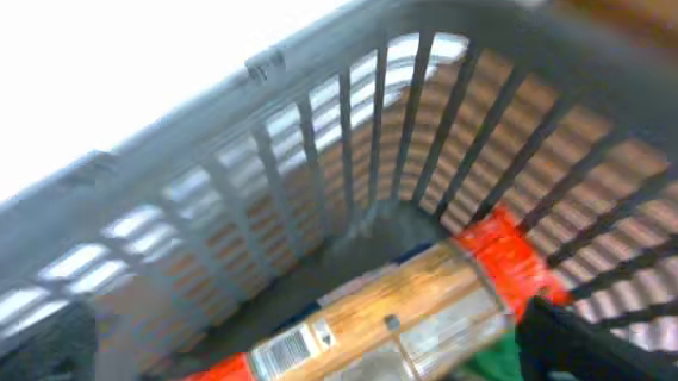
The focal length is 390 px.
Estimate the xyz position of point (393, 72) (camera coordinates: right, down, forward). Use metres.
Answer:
(0.042, -0.091, 0.297)

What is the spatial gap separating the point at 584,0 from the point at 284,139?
2.350ft

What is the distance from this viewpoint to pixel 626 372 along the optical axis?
6.7 centimetres

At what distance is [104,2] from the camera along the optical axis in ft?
0.773

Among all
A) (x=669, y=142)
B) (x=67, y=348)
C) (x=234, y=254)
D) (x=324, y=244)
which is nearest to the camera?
(x=67, y=348)

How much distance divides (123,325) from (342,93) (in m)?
0.231

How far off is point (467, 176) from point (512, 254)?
0.269 ft

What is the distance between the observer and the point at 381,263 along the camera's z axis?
418 mm

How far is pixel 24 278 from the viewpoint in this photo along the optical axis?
189mm

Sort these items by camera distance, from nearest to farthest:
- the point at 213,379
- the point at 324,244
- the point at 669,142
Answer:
the point at 669,142 < the point at 213,379 < the point at 324,244

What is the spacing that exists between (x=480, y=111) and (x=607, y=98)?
8.8 centimetres

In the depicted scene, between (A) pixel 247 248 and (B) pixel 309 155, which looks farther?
(A) pixel 247 248

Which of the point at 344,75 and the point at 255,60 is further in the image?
the point at 344,75

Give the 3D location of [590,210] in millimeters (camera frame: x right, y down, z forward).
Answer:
(177, 14, 277)

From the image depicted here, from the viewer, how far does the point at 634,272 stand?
0.275 meters

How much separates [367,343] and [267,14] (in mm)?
275

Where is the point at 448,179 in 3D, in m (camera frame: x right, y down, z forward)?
(0.105, -0.011, 0.375)

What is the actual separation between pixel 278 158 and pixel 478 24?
0.164 m

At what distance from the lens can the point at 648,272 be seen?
0.267 metres

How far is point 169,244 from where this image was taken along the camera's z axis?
25.2 centimetres

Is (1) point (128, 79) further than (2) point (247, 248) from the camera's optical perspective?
No

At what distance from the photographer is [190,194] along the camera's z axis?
0.774 feet

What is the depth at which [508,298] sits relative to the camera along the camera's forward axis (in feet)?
0.939
